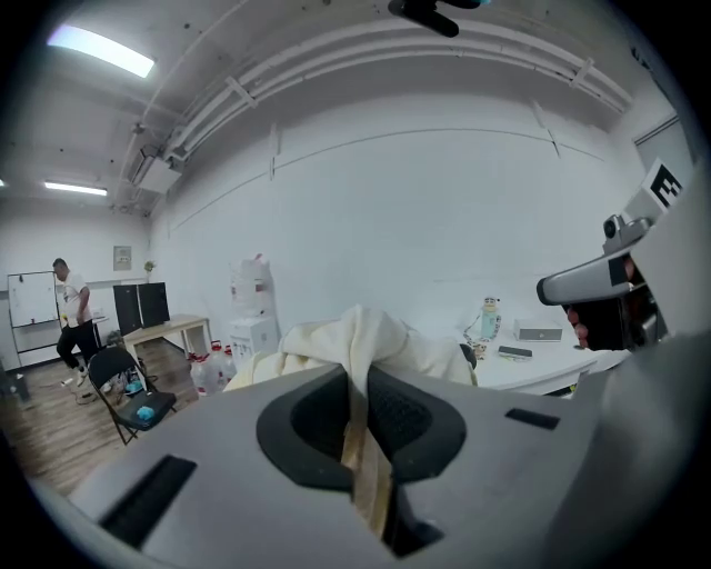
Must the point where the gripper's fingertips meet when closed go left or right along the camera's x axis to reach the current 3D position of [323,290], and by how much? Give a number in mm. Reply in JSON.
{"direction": "left", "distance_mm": 232}

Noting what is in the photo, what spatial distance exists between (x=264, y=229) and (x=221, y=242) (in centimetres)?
67.0

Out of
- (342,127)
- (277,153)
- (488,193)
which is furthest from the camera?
(277,153)

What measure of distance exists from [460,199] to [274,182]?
1479 mm

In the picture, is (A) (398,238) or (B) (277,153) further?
(B) (277,153)

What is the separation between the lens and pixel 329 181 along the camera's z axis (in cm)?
115.4

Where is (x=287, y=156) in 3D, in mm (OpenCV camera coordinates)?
(-598, -1125, 1239)

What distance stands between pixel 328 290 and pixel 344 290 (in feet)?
0.420

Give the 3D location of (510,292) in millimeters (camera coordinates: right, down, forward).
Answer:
(1039, 73, 882)

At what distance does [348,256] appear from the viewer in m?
1.158

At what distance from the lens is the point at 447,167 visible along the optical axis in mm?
932

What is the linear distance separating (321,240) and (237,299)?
798mm

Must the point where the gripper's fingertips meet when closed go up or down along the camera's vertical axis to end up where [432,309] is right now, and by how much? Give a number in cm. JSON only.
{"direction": "down", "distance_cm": 12.8}

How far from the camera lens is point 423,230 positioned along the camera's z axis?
39.97 inches

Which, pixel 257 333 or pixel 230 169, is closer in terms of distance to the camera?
pixel 257 333

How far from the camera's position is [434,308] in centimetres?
103.0

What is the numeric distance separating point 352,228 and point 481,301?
3.272 feet

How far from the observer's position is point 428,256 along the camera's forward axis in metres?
1.020

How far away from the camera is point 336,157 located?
112.7cm

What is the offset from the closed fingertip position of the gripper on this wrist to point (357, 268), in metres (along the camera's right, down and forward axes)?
(0.012, -0.146, 1.037)

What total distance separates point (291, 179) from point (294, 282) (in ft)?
2.857

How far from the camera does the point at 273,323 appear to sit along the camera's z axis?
1.329 meters

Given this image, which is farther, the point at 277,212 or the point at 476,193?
the point at 277,212

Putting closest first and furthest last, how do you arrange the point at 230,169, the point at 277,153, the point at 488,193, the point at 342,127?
the point at 488,193 < the point at 342,127 < the point at 277,153 < the point at 230,169

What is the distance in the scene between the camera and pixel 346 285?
1177 millimetres

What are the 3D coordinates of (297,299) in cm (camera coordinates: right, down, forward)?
(-45.3, 14.0, 129.3)

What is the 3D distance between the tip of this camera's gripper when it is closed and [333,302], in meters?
1.117
